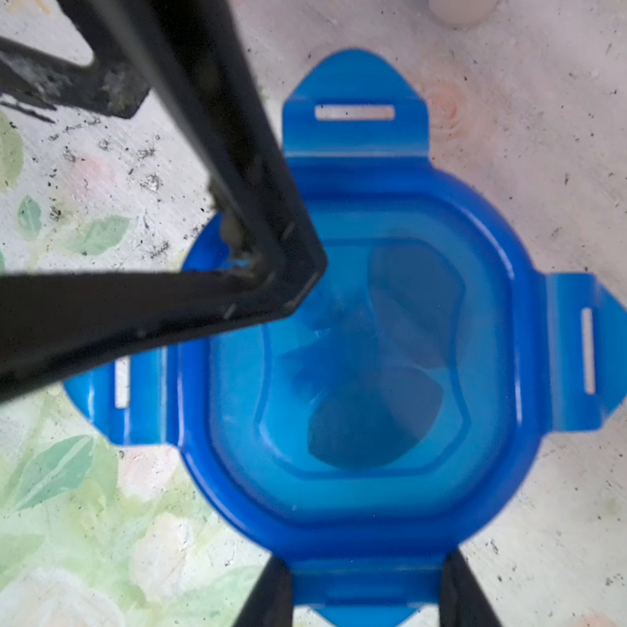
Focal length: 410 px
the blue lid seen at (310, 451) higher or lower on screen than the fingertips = higher
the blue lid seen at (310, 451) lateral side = left
